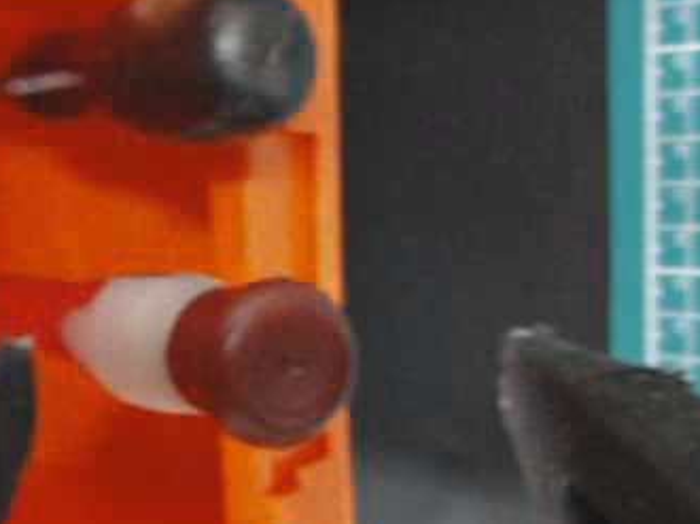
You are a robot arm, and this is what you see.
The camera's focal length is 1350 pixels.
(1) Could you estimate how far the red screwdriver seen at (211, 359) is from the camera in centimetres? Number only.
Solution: 15.3
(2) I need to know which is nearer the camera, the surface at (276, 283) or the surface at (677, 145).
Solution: surface at (276, 283)
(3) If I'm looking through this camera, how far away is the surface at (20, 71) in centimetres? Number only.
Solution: 20.6
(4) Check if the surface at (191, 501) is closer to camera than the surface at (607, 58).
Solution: Yes.
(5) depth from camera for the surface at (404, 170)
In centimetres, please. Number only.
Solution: 36.9
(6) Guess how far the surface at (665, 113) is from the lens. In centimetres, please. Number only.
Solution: 31.6
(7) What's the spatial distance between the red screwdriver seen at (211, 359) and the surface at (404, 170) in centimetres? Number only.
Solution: 22.1
